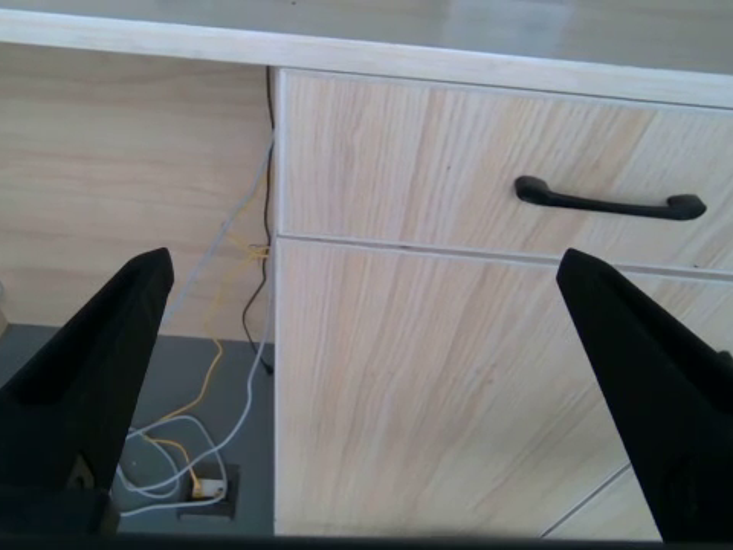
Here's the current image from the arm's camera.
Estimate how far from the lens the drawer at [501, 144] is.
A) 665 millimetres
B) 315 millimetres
B)
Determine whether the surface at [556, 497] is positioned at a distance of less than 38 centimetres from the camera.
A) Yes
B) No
B)
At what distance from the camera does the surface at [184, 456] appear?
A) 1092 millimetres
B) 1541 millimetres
A)
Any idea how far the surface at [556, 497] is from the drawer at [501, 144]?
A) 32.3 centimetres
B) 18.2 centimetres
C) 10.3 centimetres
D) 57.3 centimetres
D)
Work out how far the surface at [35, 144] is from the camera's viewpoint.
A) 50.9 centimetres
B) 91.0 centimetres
B)
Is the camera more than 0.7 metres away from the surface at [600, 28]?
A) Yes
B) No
B)
